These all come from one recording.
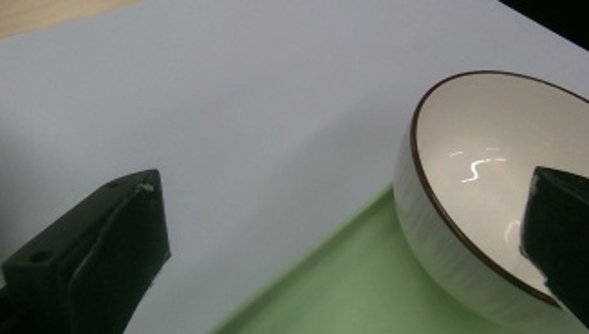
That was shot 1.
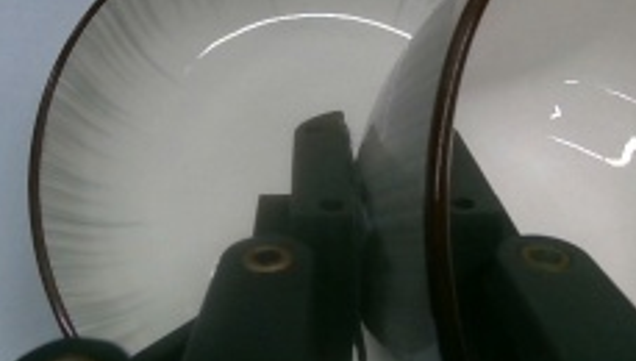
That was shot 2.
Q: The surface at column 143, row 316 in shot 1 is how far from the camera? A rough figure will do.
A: About 16 centimeters.
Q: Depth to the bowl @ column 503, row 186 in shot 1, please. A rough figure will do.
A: About 19 centimeters.
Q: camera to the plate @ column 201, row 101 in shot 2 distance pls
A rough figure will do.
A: About 18 centimeters.
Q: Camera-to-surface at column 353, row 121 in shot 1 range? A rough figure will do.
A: About 24 centimeters.
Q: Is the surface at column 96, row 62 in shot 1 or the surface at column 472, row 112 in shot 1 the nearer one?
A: The surface at column 472, row 112 in shot 1.
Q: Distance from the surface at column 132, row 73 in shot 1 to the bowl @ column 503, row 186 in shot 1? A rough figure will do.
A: About 21 centimeters.
